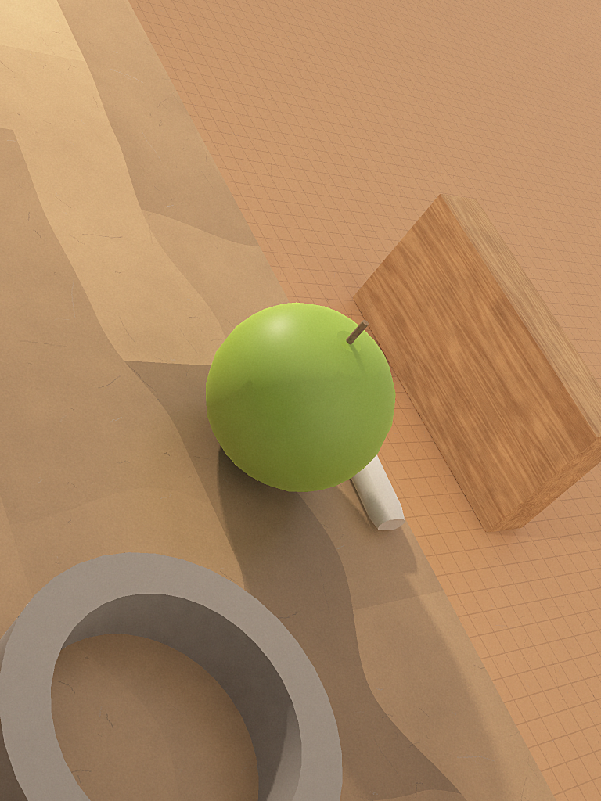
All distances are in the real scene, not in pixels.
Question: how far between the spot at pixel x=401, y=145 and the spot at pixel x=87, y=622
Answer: About 2500 mm

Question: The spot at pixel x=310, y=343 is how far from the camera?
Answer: About 391 mm

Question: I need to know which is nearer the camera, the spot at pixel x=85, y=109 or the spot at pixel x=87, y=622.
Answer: The spot at pixel x=87, y=622

